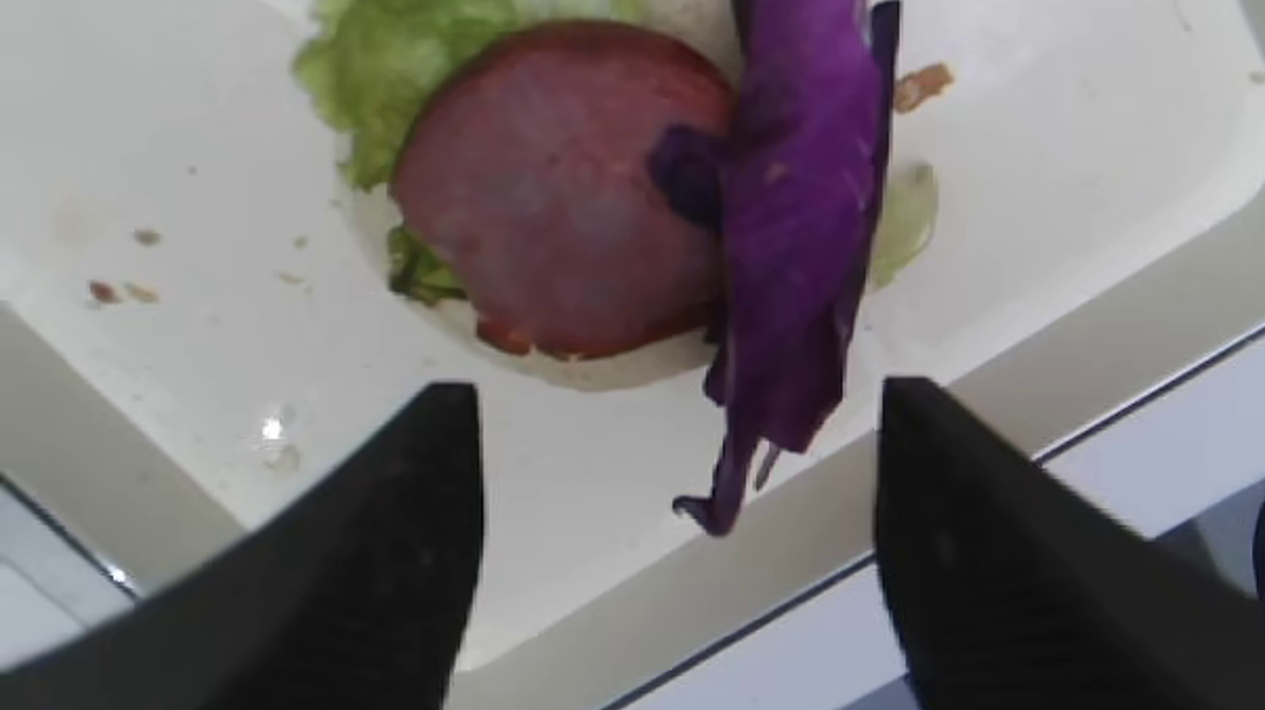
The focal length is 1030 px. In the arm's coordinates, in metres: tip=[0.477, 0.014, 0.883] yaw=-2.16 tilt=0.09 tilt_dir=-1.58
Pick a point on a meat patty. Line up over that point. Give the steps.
Meat patty: at (560, 181)
Where the gripper would land: (650, 279)
Gap right in the picture ≈ -0.015 m
Gap up in the picture ≈ 0.019 m
Picture right, in the arm's axes = (cos(yaw), sin(yaw)) = (cos(-2.16), sin(-2.16)) = (-0.556, -0.831)
Picture up, in the arm's axes = (-sin(yaw), cos(yaw)) = (0.831, -0.556)
Move = gap right · picture right + gap up · picture up = -0.015 · (-0.556, -0.831) + 0.019 · (0.831, -0.556) = (0.024, 0.002) m
Target = tip + move = (0.477, 0.014) + (0.024, 0.002) = (0.501, 0.016) m
Distance to move = √(0.024² + 0.002²) = 0.024 m
Lined up before the move (within 0.02 m)? 0.024 ≥ 0.02, so no
